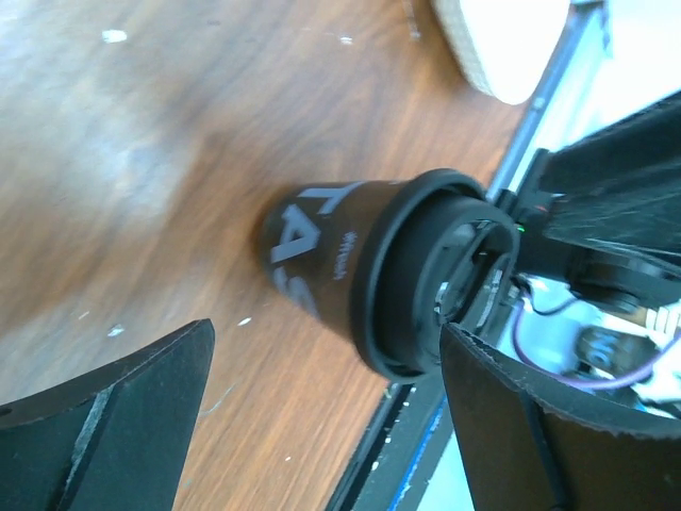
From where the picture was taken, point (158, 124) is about 170 millimeters away.
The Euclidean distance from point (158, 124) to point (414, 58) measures 176 millimeters.
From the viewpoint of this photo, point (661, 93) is 532 millimeters away.
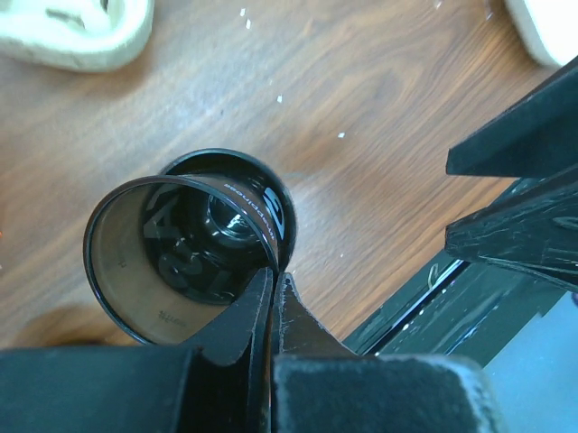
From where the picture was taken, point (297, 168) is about 312 millimeters away.
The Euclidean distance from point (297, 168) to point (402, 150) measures 110 millimeters.
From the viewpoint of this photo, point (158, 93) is 272 millimeters away.
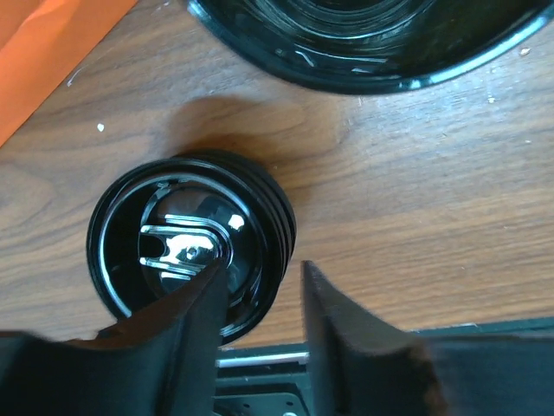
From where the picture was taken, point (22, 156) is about 205 millimeters away.
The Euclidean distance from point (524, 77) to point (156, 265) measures 194 millimeters.
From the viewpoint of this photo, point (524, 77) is 151 millimeters away.
